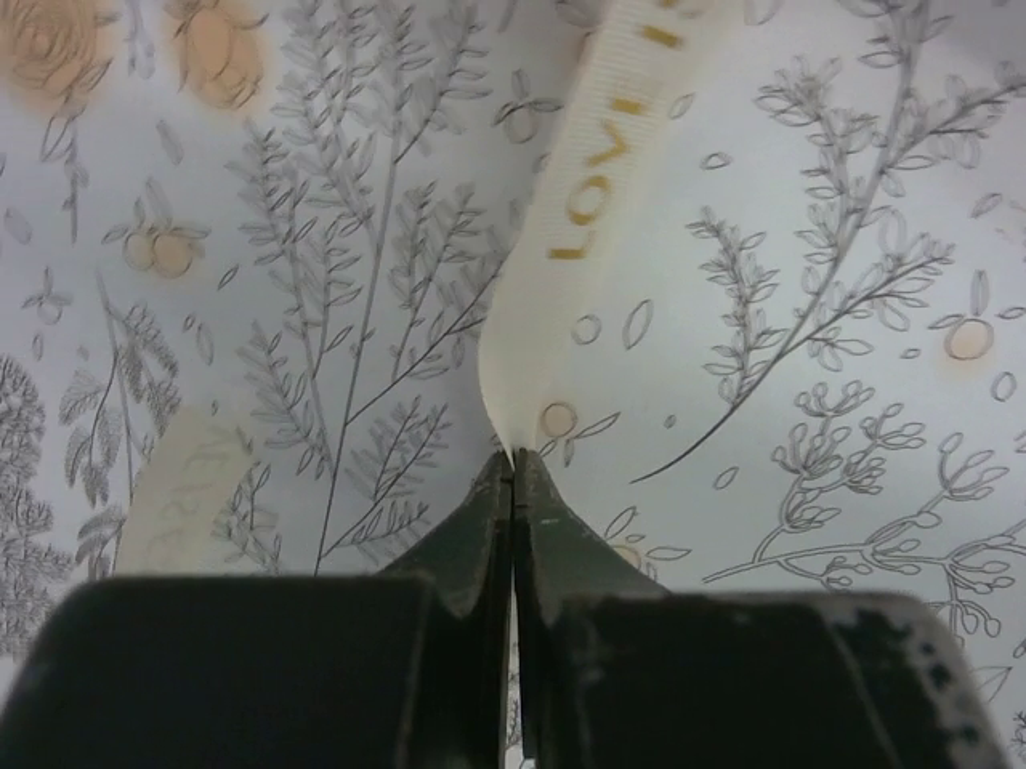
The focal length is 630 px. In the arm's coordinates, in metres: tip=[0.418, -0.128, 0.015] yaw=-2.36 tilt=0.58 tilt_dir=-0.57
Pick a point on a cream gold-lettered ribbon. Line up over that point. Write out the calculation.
Cream gold-lettered ribbon: pixel (653, 44)
Spot straight below the gripper: (515, 464)
Gap right in the picture ≈ 0.028 m
Gap up in the picture ≈ 0.091 m
Picture right, in the arm's axes = (cos(yaw), sin(yaw)) = (cos(-2.36), sin(-2.36)) = (-0.710, -0.704)
Picture up, in the arm's axes = (-sin(yaw), cos(yaw)) = (0.704, -0.710)
Move = gap right * picture right + gap up * picture up = 0.028 * (-0.710, -0.704) + 0.091 * (0.704, -0.710) = (0.044, -0.084) m
New position = tip + move = (0.418, -0.128) + (0.044, -0.084) = (0.462, -0.212) m
Distance to move = sqrt(0.044^2 + (-0.084)^2) = 0.095 m
Lined up already (within 0.02 m)? 0.095 >= 0.02, so no
